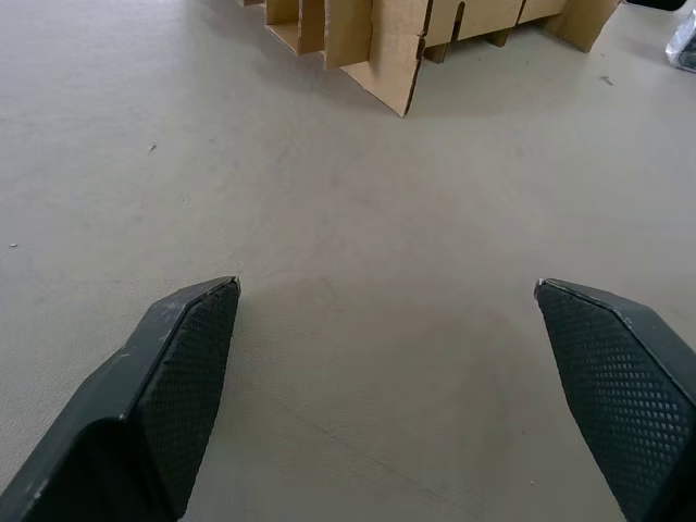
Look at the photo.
Input: Find the distance between the spot at pixel column 518, row 479 and the camera. Use a full sentence.
Output: The estimated depth of the spot at pixel column 518, row 479 from the camera is 3.4 in.
Input: From where this photo was taken, how far away is the spot at pixel column 34, row 400? Use a full sentence.
Output: Measured from the camera, the spot at pixel column 34, row 400 is 3.3 in away.
Input: How far away does the spot at pixel column 290, row 450 sit from the point where this was shot? Use a full sentence.
Output: Along the camera's viewing axis, the spot at pixel column 290, row 450 is 3.4 in out.
Input: Find the distance between the spot at pixel column 252, row 150 and the camera. Use a full sentence.
Output: The distance from the camera to the spot at pixel column 252, row 150 is 5.4 in.
Input: Estimate the camera's range to the spot at pixel column 408, row 172. Use a full sentence.
Output: In camera coordinates, the spot at pixel column 408, row 172 has a depth of 5.6 in.
Input: Give me the depth of the spot at pixel column 486, row 502. Use a full sentence.
Output: In this image, the depth of the spot at pixel column 486, row 502 is roughly 3.3 in.
